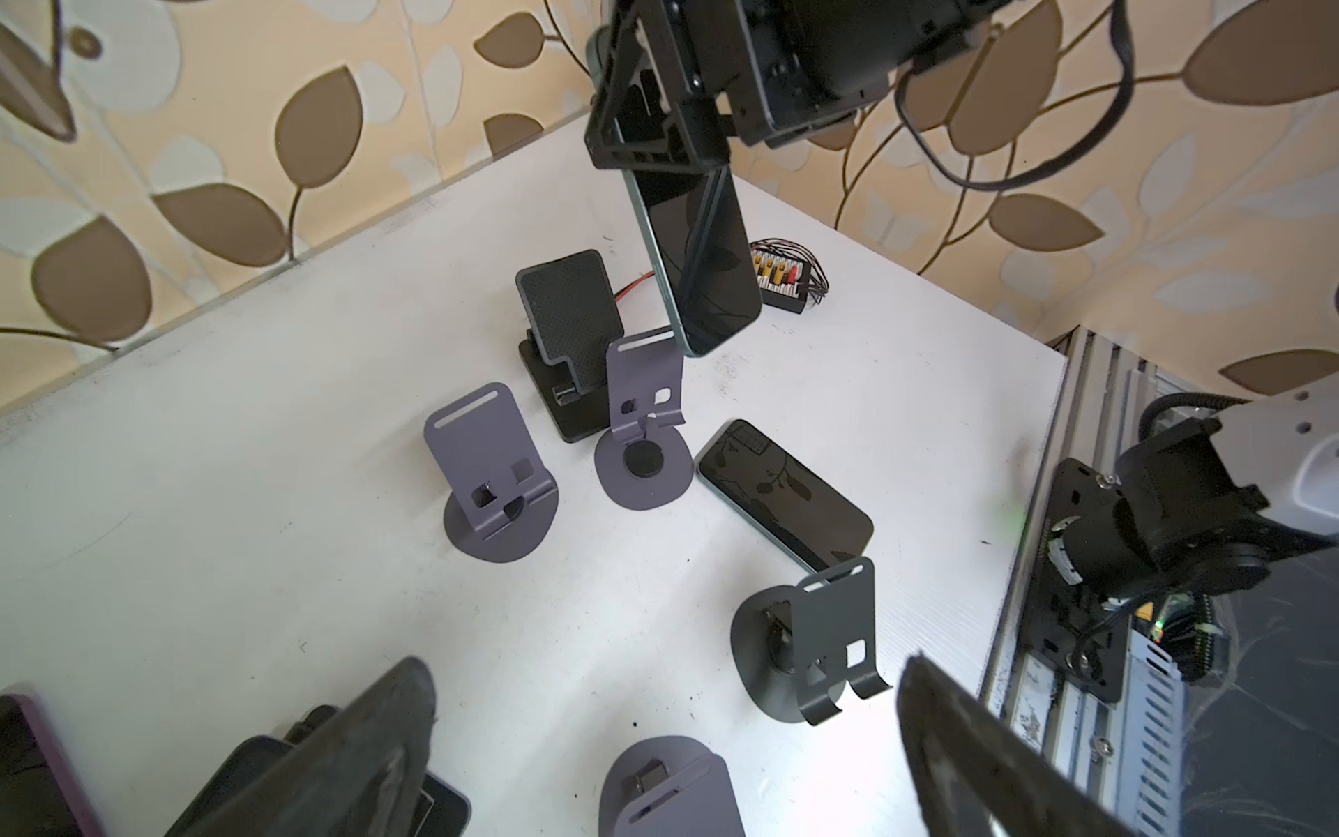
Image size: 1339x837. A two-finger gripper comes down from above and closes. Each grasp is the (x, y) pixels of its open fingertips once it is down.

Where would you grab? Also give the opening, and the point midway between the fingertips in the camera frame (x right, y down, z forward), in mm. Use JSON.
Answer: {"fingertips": [[766, 655], [893, 621]], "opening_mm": 85, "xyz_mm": [97, 123, 277]}

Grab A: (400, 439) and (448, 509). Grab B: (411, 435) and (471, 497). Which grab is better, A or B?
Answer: B

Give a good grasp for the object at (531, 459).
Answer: [[407, 468], [530, 392]]

